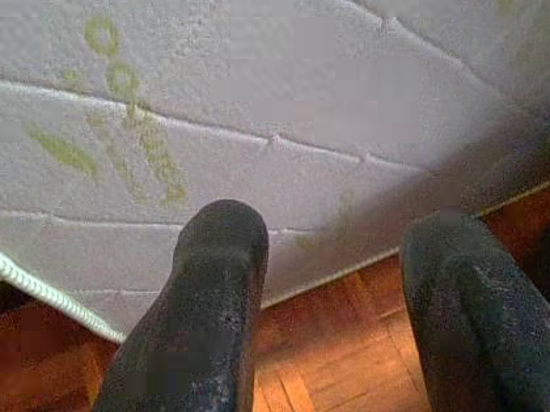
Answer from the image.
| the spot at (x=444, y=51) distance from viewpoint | 36 centimetres. |
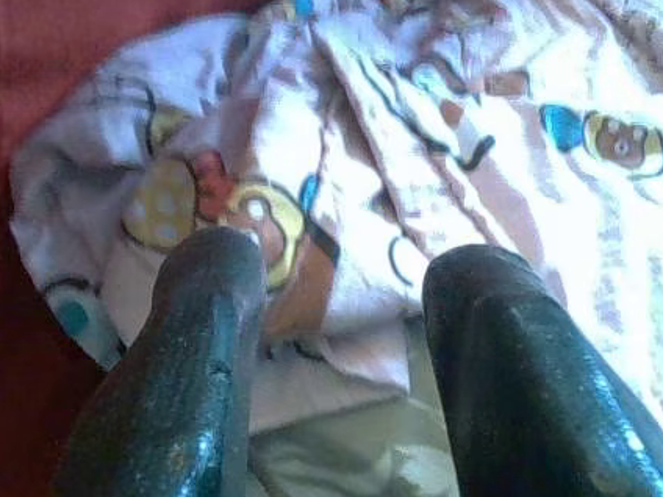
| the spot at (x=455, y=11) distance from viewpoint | 78 centimetres. |
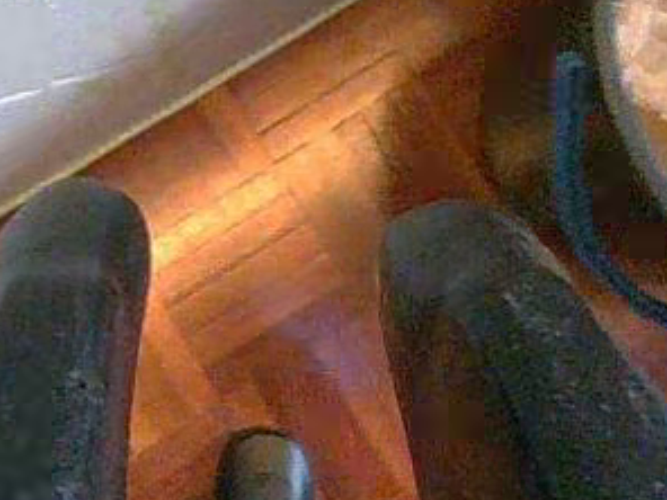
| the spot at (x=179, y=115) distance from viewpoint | 65 centimetres. |
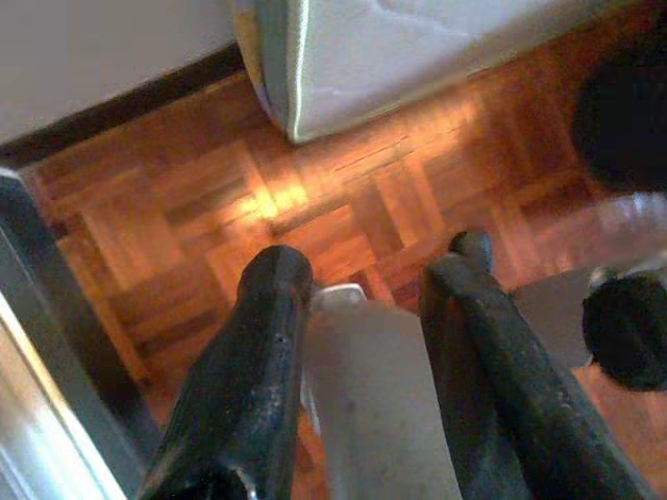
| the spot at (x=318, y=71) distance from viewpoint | 30 centimetres. |
